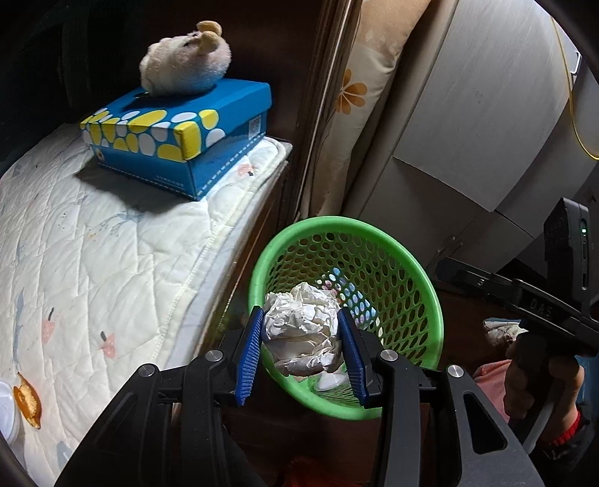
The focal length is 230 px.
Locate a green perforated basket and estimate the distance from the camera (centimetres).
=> column 374, row 232, 33.8cm
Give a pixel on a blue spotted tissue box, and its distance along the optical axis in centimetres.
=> column 175, row 139, 14.7cm
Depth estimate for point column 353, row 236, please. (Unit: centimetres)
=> 34.6
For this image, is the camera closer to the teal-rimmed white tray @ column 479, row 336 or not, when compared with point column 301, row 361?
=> no teal-rimmed white tray visible
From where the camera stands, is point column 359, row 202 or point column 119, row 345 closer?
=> point column 119, row 345
